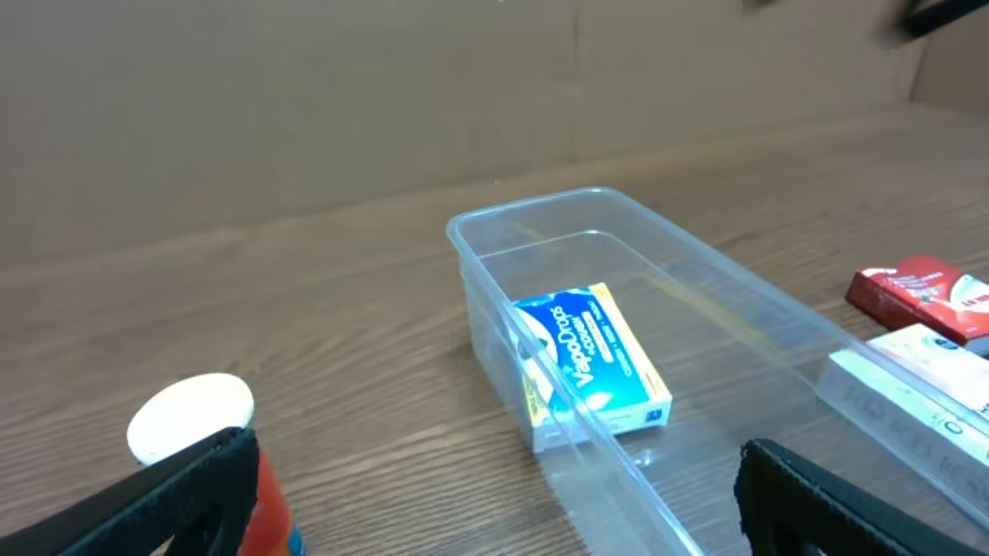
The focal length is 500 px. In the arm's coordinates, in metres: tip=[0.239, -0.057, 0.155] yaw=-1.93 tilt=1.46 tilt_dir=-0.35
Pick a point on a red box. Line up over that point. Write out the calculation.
Red box: at (918, 292)
Spot straight below the gripper: below the image
Offset right in the image ≈ 0.304 m
Offset up in the image ≈ 0.239 m
Image right, in the arm's axes = (cos(yaw), sin(yaw)) = (cos(-1.93), sin(-1.93)) = (-0.352, -0.936)
Image up, in the arm's axes = (-sin(yaw), cos(yaw)) = (0.936, -0.352)
Move = offset right × image right + offset up × image up = 0.304 × (-0.352, -0.936) + 0.239 × (0.936, -0.352) = (0.117, -0.369) m
Goal = tip + move = (0.239, -0.057) + (0.117, -0.369) = (0.356, -0.426) m
Distance to move = √(0.117² + (-0.369)²) = 0.387 m
Lined up before the move (within 0.02 m)? 0.387 ≥ 0.02, so no
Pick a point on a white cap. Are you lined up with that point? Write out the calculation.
White cap: at (204, 403)
Spot straight below the gripper: below the image
Offset right in the image ≈ -0.091 m
Offset up in the image ≈ 0.047 m
Image right, in the arm's axes = (cos(yaw), sin(yaw)) = (cos(-1.93), sin(-1.93)) = (-0.352, -0.936)
Image up, in the arm's axes = (-sin(yaw), cos(yaw)) = (0.936, -0.352)
Move = offset right × image right + offset up × image up = -0.091 × (-0.352, -0.936) + 0.047 × (0.936, -0.352) = (0.076, 0.069) m
Goal = tip + move = (0.239, -0.057) + (0.076, 0.069) = (0.315, 0.012) m
Distance to move = √(0.076² + 0.069²) = 0.103 m
Lined up (within 0.02 m)? 0.103 ≥ 0.02, so no
